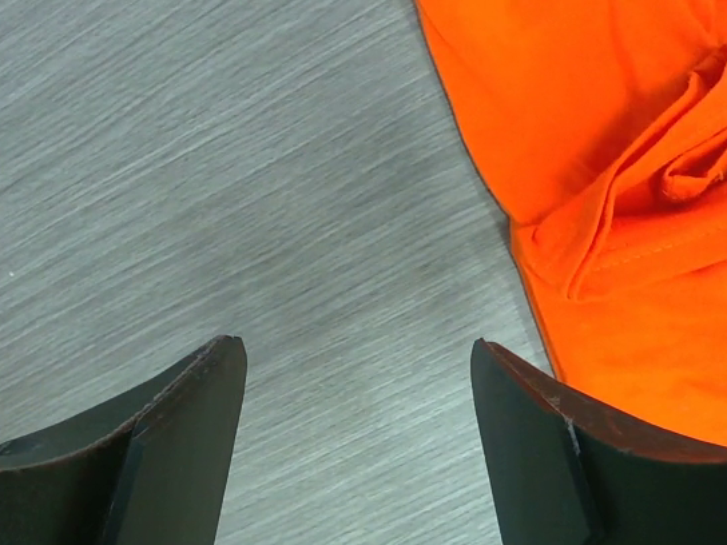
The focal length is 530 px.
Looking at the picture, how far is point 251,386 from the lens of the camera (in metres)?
0.254

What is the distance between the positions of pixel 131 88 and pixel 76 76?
2.8cm

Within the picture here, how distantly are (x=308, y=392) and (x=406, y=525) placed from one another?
8.1 cm

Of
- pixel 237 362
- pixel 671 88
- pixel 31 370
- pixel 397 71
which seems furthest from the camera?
pixel 31 370

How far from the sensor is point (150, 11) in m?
0.248

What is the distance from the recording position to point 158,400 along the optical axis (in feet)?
0.317

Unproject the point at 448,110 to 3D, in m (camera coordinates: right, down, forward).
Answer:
(0.038, -0.073, 0.237)

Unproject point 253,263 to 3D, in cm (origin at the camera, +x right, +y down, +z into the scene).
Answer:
(-5.2, -0.4, 25.0)

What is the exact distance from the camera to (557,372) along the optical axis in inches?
9.10

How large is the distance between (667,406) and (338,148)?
0.182m

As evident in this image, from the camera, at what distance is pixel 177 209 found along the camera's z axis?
0.829 feet

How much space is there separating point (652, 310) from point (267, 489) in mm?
196

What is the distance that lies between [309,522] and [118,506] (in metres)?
0.202

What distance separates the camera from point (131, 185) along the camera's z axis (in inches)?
10.01

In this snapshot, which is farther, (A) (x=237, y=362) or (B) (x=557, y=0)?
(B) (x=557, y=0)

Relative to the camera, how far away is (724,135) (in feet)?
0.632

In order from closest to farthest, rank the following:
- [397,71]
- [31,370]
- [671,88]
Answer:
[671,88] → [397,71] → [31,370]

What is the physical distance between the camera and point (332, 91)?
242mm

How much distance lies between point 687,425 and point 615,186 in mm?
108

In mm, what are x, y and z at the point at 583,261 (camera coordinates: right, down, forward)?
(85, -4, 203)

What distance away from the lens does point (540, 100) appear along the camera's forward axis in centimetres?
22.5

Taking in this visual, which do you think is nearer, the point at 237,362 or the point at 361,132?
the point at 237,362
